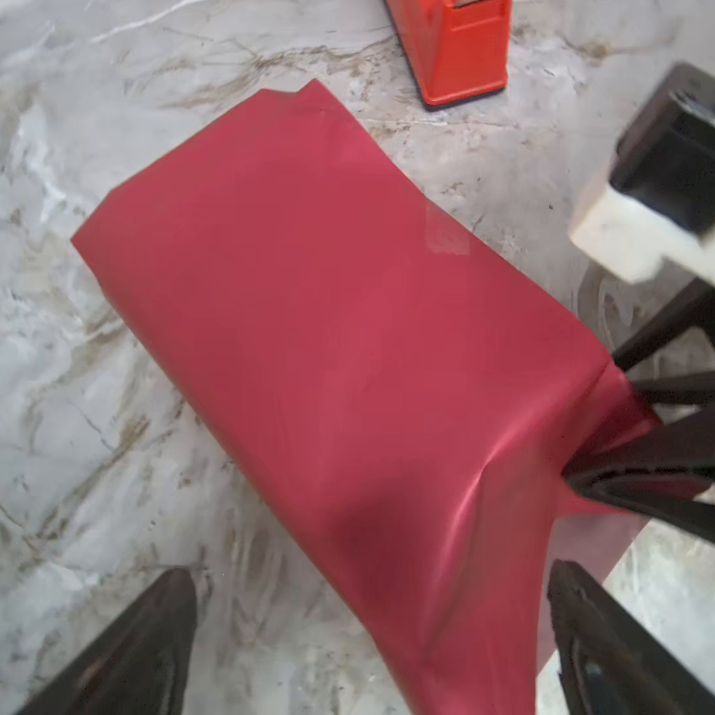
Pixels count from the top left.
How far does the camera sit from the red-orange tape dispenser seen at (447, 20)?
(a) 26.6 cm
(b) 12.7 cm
(a) 26.6 cm
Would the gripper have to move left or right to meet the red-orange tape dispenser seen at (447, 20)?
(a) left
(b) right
(b) right
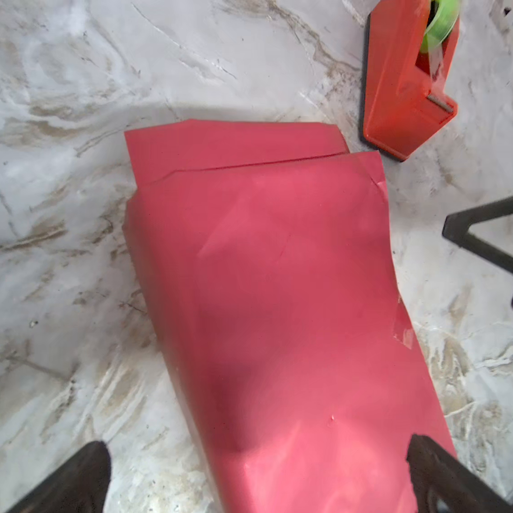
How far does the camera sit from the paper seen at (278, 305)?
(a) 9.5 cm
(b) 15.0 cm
(b) 15.0 cm
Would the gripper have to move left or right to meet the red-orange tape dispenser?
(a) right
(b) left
(a) right
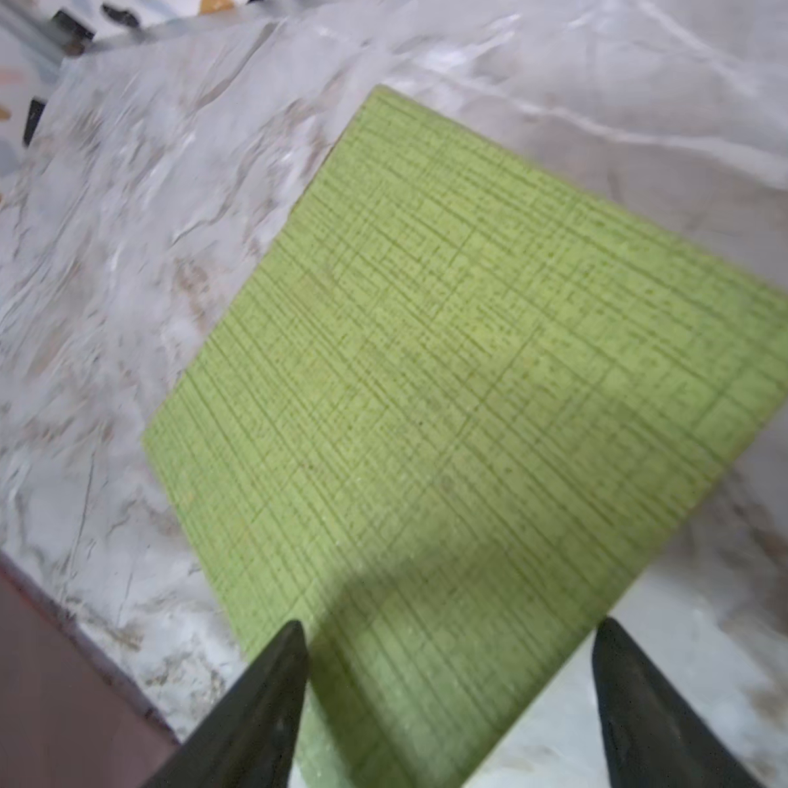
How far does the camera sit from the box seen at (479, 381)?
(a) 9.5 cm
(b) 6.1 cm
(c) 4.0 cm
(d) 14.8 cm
(a) 9.5 cm
